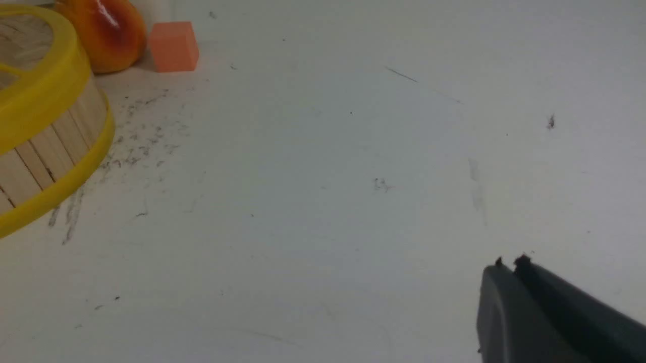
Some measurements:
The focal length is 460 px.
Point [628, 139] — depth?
~34.6cm
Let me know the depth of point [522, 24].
~49.5cm
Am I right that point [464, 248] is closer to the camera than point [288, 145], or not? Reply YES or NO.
YES
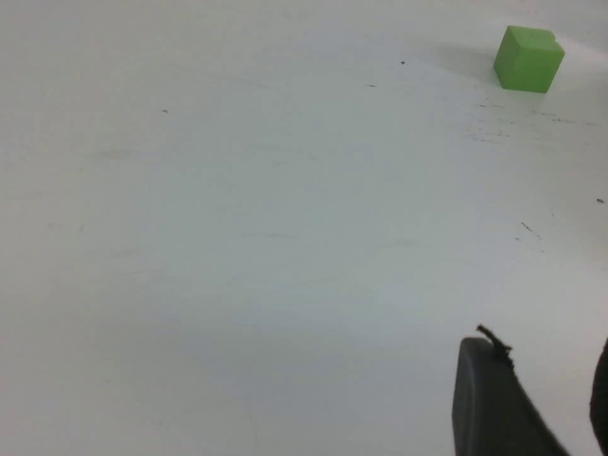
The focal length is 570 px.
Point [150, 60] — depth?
~42.3cm
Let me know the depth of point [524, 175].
~36.8cm
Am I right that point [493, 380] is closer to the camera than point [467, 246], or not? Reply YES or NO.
YES
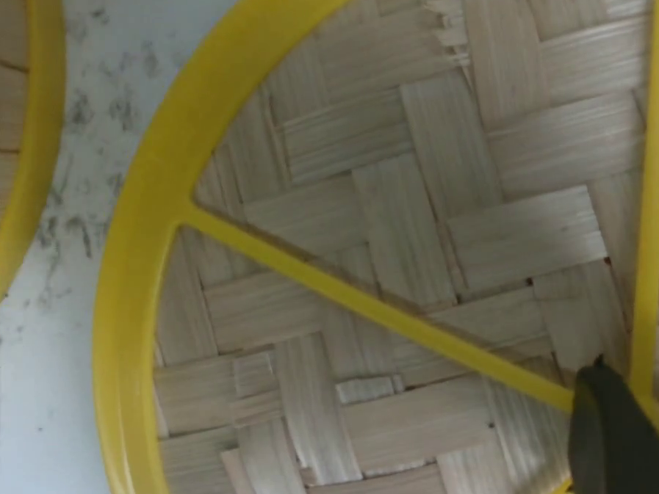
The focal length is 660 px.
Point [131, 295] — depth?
~16.1cm
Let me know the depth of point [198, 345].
~15.7cm
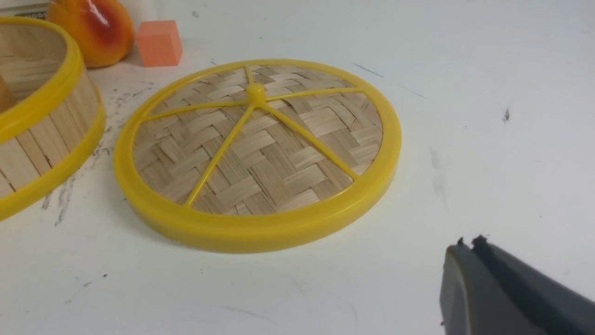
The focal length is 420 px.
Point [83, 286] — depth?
~26.2cm
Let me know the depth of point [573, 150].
~33.0cm
